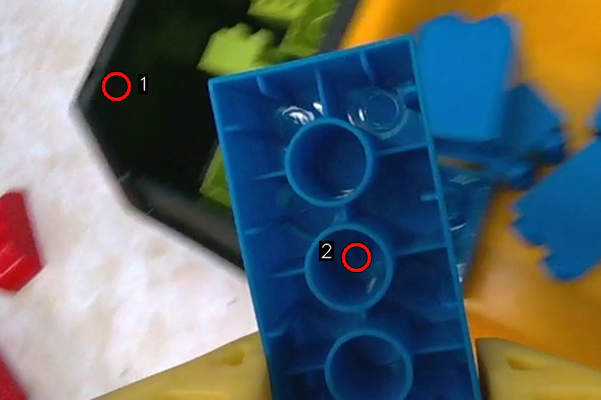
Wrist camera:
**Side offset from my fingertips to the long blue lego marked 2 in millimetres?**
left: 4 millimeters

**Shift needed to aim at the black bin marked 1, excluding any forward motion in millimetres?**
left: 111 millimeters, up: 9 millimeters

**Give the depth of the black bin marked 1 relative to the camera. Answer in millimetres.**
218 millimeters

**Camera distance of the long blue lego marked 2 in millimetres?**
84 millimeters

